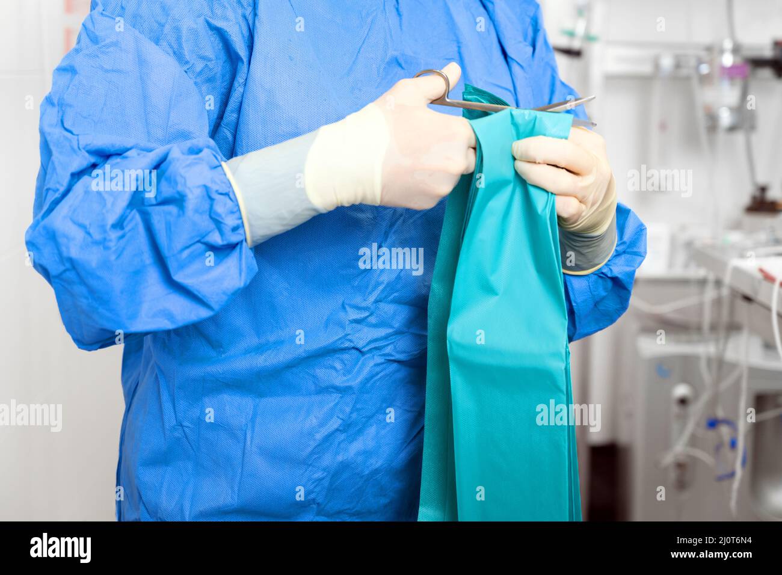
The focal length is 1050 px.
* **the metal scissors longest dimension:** 18 cm
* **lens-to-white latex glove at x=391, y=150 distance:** 94 cm
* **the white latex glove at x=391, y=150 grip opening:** 10 cm
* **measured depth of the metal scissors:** 97 cm
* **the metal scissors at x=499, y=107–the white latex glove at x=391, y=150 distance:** 11 cm
